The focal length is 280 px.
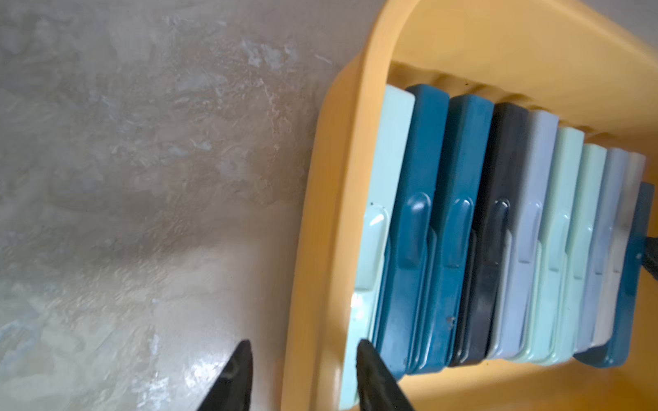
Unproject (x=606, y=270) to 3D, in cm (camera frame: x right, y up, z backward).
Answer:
(18.7, -4.1, -20.1)

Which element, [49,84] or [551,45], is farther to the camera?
[551,45]

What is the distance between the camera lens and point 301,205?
147mm

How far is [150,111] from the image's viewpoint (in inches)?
4.48

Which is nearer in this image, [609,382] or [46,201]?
[46,201]

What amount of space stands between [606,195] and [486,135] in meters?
0.112

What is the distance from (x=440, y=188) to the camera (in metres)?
0.140

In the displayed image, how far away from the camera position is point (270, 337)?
146 millimetres

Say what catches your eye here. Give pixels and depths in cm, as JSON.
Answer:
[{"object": "mint green end bar", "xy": [390, 170], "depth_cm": 12.1}]

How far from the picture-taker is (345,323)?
84mm

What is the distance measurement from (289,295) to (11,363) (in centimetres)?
11.5

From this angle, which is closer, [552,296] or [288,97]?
[288,97]

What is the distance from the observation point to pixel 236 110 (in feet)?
0.420

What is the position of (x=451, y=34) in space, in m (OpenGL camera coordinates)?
(0.050, 0.066, -0.115)

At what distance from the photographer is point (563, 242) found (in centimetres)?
17.6

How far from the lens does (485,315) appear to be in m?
0.157

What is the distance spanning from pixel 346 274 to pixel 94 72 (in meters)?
0.124

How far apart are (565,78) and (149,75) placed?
200mm
